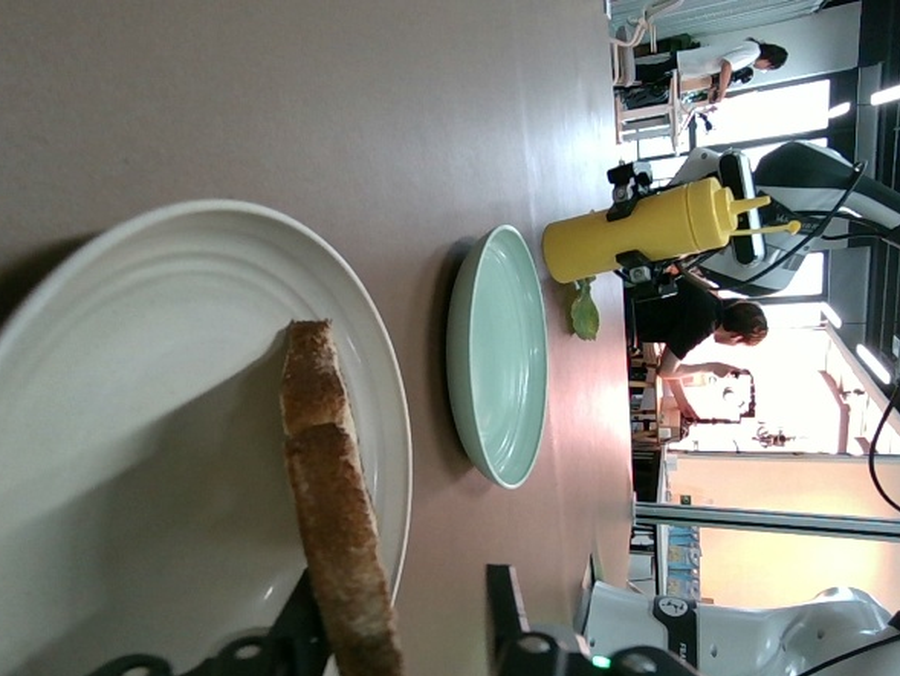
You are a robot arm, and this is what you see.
lateral offset of the plate at (126, 523) from the gripper fingers (inches)? Use signs: + is left. -> 3.2
Does the bread slice at (336, 516) lie left or right of the jaws? -> left
